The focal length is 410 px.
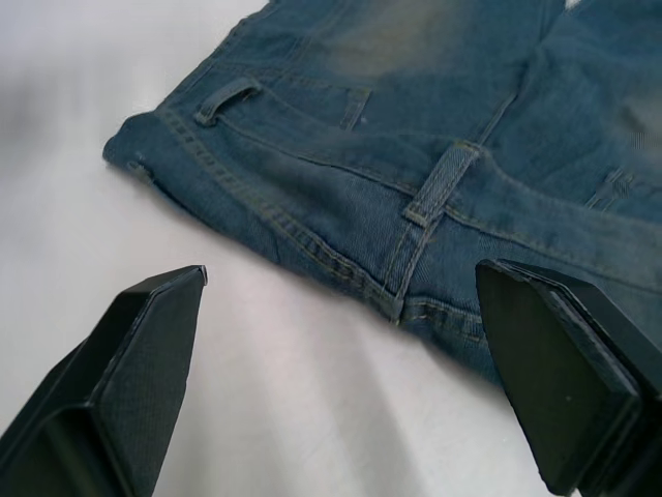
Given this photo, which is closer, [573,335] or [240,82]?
[573,335]

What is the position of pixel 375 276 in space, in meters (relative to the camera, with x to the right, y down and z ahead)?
(0.020, 0.015, 0.184)

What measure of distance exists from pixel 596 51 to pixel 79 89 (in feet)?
1.242

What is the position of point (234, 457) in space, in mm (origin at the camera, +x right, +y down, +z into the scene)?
(-40, 88, 165)

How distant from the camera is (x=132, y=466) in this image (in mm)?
65

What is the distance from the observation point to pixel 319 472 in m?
0.157

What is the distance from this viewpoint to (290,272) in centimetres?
21.5

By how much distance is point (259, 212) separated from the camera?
0.215m

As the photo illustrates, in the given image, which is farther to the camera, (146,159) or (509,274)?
(146,159)

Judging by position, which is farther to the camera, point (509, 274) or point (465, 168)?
point (465, 168)

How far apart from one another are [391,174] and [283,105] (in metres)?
0.102

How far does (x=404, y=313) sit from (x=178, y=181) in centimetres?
15.1

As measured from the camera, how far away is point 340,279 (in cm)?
19.3

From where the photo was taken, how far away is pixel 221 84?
0.914 ft

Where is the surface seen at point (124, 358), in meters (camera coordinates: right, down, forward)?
(-0.033, 0.018, 0.063)

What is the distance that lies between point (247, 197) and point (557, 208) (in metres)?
0.161

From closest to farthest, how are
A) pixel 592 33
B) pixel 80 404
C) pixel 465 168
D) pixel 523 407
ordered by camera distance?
pixel 80 404
pixel 523 407
pixel 465 168
pixel 592 33

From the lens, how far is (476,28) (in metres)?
0.291

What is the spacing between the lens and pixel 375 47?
29.2 centimetres

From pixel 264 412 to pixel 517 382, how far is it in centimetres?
12.4

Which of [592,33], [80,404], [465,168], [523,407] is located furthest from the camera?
[592,33]

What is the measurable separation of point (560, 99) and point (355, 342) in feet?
0.610

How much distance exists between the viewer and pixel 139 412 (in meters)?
0.066
